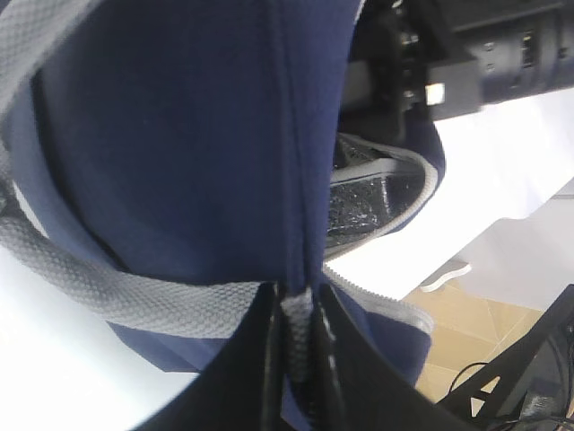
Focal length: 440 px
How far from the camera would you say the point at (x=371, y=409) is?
approximately 6.5 centimetres
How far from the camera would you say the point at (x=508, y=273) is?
approximately 134.5 centimetres
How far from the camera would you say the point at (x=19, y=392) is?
approximately 25.6 centimetres
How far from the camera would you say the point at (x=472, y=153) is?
approximately 47.1 centimetres
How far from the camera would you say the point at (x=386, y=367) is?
approximately 7.9 centimetres
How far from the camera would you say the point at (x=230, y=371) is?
approximately 7.7 centimetres
